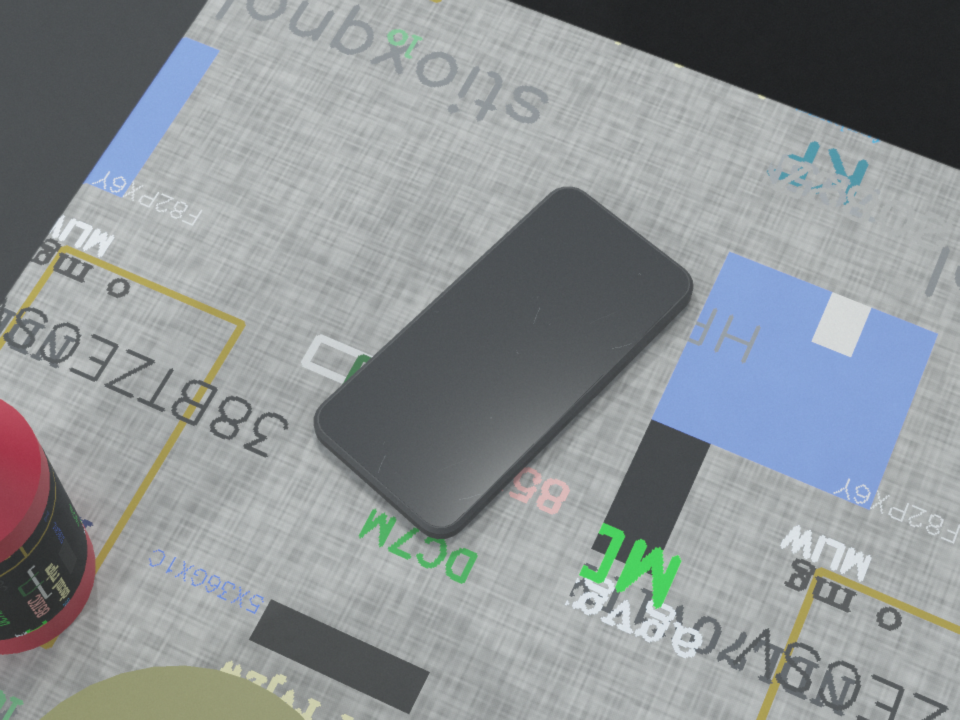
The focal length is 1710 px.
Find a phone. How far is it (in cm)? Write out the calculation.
Pixel: (502, 361)
Endpoints: (441, 294), (569, 422)
Span in the image = √((569 - 441)² + (422 - 294)²) = 181 px
Real span ≈ 6.8 cm
Distance from the camera = focal length · real span / span in the image = 1710 · 6.8 / 181 = 64.2 cm
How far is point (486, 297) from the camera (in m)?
0.627
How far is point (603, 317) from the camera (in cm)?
62.4
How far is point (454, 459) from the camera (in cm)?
59.8
